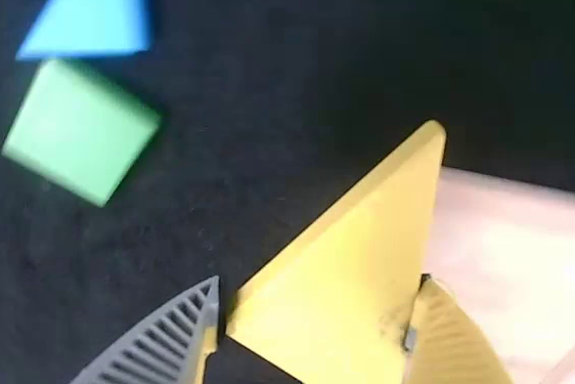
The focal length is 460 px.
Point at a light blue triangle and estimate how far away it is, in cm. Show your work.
Location: (90, 19)
Endpoints: (35, 19), (149, 15)
Size in the image = sqrt((149 - 35)^2 + (19 - 15)^2) = 114 px
Real size ≈ 3.1 cm
Depth = focal length * real size / size in the image = 460 * 3.1 / 114 = 12.5 cm
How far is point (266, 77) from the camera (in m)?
0.132
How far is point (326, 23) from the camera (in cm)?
12.4
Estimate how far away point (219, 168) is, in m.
0.151
